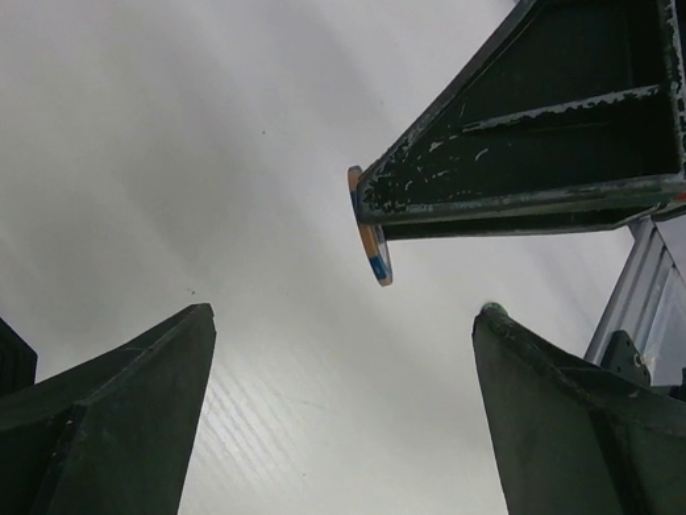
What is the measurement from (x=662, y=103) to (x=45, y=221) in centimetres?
23.2

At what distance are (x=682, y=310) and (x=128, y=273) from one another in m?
0.69

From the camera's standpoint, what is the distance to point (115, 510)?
0.09m

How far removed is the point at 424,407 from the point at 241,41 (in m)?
0.26

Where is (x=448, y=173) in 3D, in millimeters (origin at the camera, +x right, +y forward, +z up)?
(29, 141, 23)

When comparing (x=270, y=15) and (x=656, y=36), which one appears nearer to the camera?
(x=656, y=36)

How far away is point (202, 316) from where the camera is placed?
13.7cm

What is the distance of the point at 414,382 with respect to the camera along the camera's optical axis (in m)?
0.34

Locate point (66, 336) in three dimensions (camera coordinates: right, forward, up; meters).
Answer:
(-0.119, 0.219, -0.034)

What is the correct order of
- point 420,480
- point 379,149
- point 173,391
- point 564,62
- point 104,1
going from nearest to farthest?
point 173,391 < point 564,62 < point 104,1 < point 420,480 < point 379,149

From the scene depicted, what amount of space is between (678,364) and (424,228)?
609 mm

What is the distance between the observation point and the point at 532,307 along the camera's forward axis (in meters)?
0.45

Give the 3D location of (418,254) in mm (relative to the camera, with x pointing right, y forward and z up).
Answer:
(54, 374, 2)

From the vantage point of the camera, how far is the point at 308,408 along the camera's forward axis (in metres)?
0.29

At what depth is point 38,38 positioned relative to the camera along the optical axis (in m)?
0.24

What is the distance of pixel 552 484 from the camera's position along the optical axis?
91 millimetres

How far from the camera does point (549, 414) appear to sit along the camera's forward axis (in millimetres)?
92

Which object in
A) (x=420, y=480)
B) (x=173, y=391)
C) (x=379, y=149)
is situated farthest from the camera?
(x=379, y=149)

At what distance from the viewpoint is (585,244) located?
1.792 ft

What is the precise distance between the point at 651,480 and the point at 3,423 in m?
0.08

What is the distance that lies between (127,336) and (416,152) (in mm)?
165

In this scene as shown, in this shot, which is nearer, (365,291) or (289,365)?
(289,365)

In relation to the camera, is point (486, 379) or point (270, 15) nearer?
point (486, 379)
